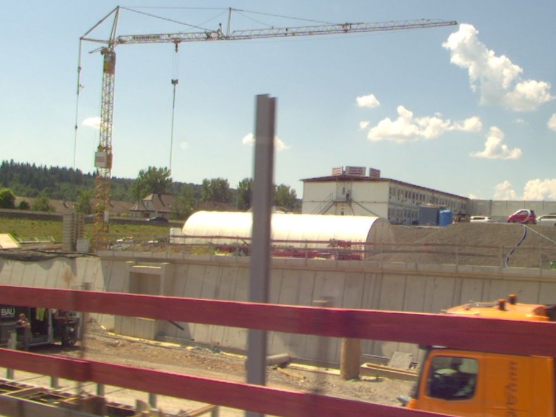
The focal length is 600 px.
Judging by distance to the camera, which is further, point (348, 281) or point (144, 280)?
point (144, 280)

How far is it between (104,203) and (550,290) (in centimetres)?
4906

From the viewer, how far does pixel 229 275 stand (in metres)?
35.0

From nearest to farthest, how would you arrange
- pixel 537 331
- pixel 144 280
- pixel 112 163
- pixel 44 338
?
pixel 537 331 → pixel 44 338 → pixel 144 280 → pixel 112 163

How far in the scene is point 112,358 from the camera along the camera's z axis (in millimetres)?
25292

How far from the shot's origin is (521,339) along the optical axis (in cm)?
946

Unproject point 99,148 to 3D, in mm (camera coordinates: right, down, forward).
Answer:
(-18360, -5898, 63806)

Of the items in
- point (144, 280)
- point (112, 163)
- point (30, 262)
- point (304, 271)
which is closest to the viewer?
point (304, 271)

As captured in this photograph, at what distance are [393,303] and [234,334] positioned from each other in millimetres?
9422

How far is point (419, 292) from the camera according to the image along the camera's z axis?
29441 mm

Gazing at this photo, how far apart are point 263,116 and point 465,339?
503cm

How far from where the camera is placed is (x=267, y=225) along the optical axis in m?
8.33

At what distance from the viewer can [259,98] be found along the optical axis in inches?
333

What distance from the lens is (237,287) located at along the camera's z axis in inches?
1356

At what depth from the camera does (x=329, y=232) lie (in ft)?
218

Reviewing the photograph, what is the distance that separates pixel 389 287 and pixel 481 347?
2072cm

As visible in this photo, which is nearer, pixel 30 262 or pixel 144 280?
pixel 144 280

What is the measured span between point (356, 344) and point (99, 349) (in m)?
11.8

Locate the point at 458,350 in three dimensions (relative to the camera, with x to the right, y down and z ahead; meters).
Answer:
(3.08, 2.33, 9.95)

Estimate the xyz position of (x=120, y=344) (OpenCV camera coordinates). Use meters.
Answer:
(-8.38, 7.03, 32.41)

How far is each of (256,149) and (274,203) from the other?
765 millimetres

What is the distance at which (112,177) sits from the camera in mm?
64263

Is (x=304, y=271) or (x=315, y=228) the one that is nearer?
(x=304, y=271)
